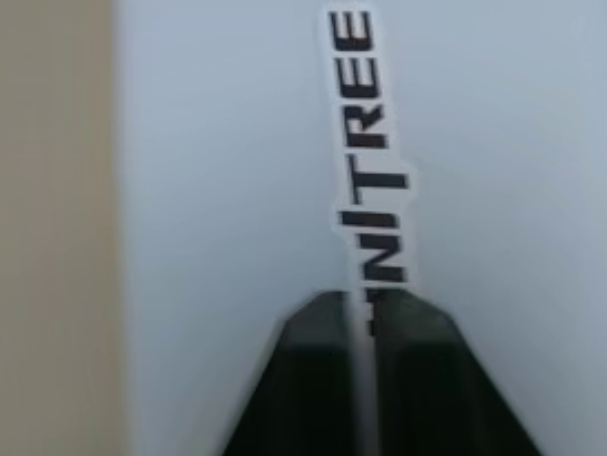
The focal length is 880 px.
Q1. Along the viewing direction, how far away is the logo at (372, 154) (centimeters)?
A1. Roughly 13.3 cm.

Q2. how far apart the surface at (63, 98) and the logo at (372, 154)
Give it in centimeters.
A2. Roughly 7.3 cm.

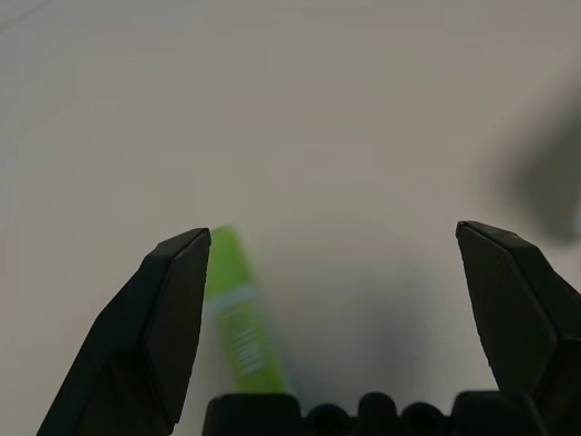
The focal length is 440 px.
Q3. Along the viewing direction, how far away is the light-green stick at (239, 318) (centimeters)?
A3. Roughly 19.6 cm.

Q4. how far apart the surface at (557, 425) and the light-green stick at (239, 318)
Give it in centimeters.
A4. Roughly 13.9 cm.

